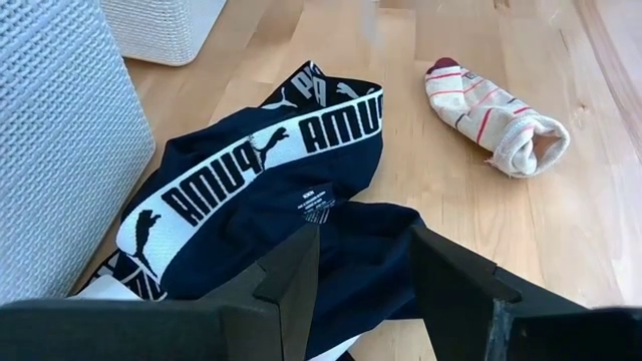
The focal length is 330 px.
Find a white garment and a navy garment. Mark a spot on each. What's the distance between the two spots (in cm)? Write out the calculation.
White garment: at (525, 136), depth ~ 23.1 cm
Navy garment: at (262, 174), depth ~ 21.9 cm
Difference in the image plane ~ 18.8 cm
Depth difference = 23.1 - 21.9 = 1.2 cm
Straight-line distance = sqrt(difference in the image plane**2 + depth difference**2) = sqrt(18.8**2 + 1.2**2) = 18.8 cm
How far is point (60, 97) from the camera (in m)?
0.169
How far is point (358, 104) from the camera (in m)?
0.219
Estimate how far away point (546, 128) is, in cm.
23.2
